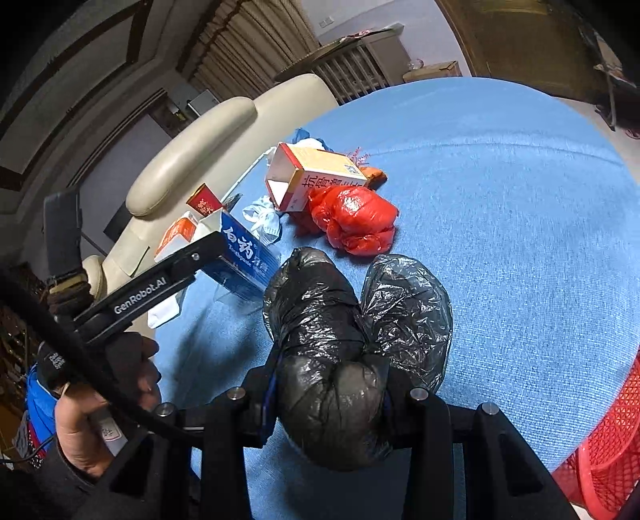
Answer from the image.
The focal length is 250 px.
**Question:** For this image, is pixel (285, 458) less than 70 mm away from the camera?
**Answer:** no

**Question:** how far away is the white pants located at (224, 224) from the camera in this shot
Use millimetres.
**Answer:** not visible

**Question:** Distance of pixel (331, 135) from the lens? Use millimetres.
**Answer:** 464 mm

